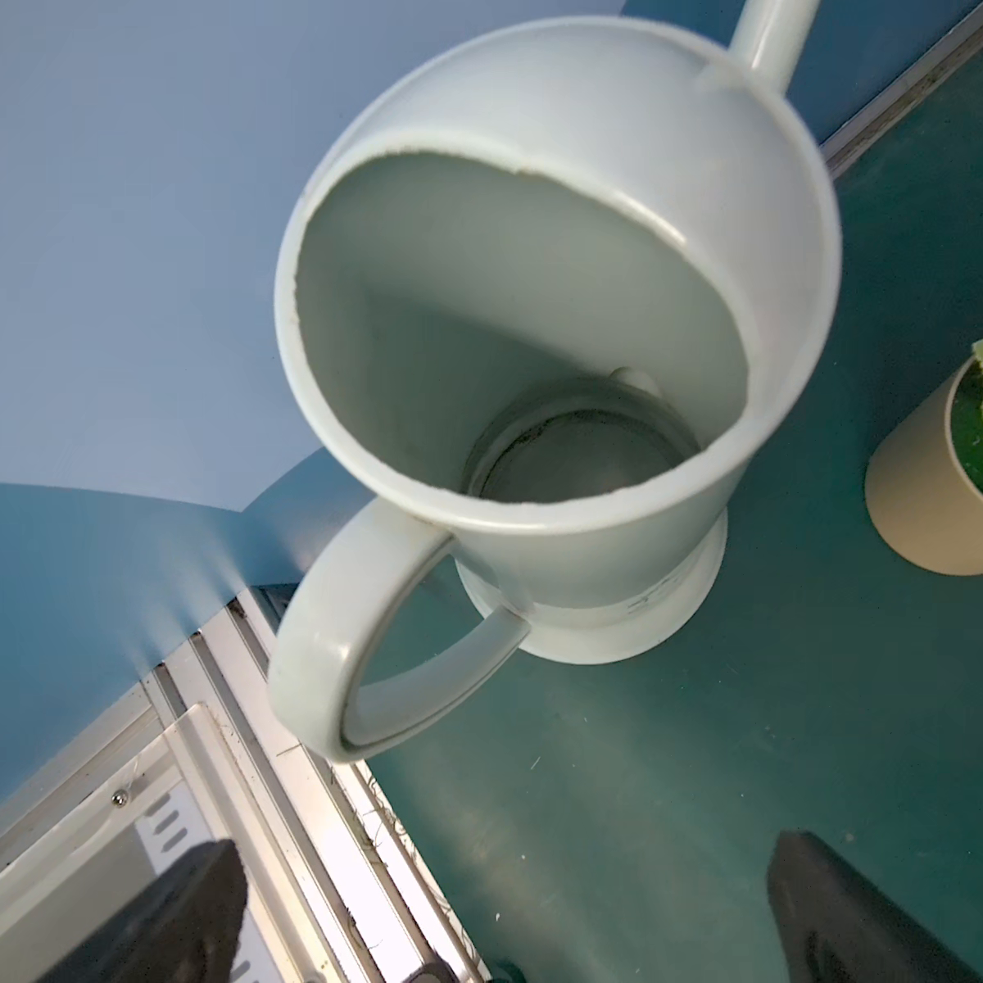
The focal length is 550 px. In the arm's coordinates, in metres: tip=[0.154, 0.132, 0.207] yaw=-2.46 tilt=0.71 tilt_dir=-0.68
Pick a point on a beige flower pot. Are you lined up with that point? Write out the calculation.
Beige flower pot: at (940, 511)
Going straight down, the gripper lands at: (579, 705)
Gap right in the image ≈ 0.150 m
Gap up in the image ≈ 0.078 m
Image right, in the arm's axes = (cos(yaw), sin(yaw)) = (cos(-2.46), sin(-2.46)) = (-0.777, -0.630)
Image up, in the arm's axes = (-sin(yaw), cos(yaw)) = (0.630, -0.777)
Move = gap right · image right + gap up · image up = 0.150 · (-0.777, -0.630) + 0.078 · (0.630, -0.777) = (-0.067, -0.155) m
Target = tip + move = (0.154, 0.132) + (-0.067, -0.155) = (0.087, -0.023) m
Distance to move = √((-0.067)² + (-0.155)²) = 0.169 m
Lined up (within 0.02 m)? 0.169 ≥ 0.02, so no
